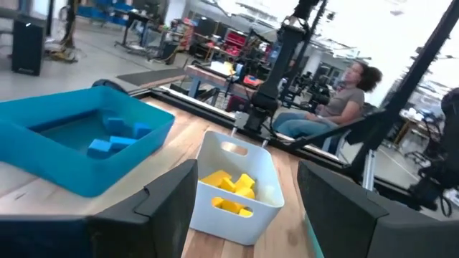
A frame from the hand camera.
Prompt: lateral delta fingertips to the white bin at pixel (x=216, y=221)
Answer in inches.
Response: left 1.2

Prompt: How far ahead, along the approach direction, is the yellow cube at pixel (x=214, y=178) from the gripper fingers (inches)? Leave out the unit.
Response: 10.8

Prompt: how far forward must the claw go to be level with the white bin at pixel (x=216, y=221)
Answer in inches. Leave out the unit.
Response: 6.3

Prompt: How much up-down offset separates the white bin at pixel (x=216, y=221) from the TCP's approach line in the tool frame (inches)?
Response: down 6.7

Prompt: Is the yellow cube at pixel (x=214, y=178) on the gripper's right or left side?
Response: left

Prompt: In the wrist camera's image, what's the vertical gap between the yellow cube at pixel (x=214, y=178) and the gripper's pointing direction (inches)?
Response: down 6.8

